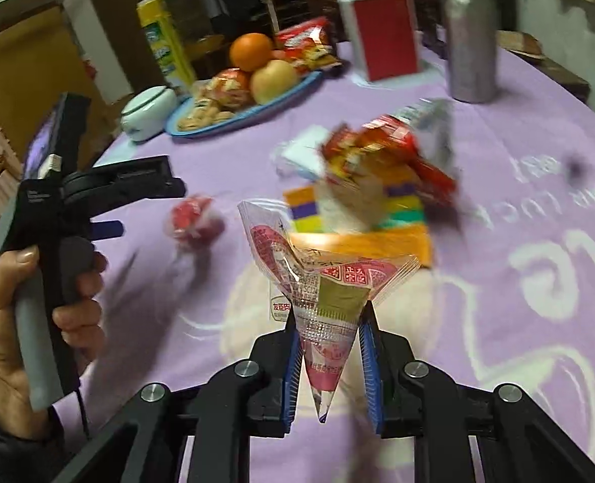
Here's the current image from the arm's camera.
In this image, the depth of the spot at pixel <519, 298> is roughly 16.2 cm.
Measured from the camera, the closer of the spot at pixel <140, 149> and the spot at pixel <259, 442> is the spot at pixel <259, 442>.
The distance from the camera to the spot at pixel <395, 381> is 7.6 cm.
The camera sees the spot at pixel <435, 396> at a depth of 6.5 cm.
Comparing the spot at pixel <203, 298> with the spot at pixel <364, 438>, the object at greater depth is the spot at pixel <203, 298>.
The segment joining the spot at pixel <203, 298> and the spot at pixel <140, 149> has a length of 47.1 cm.
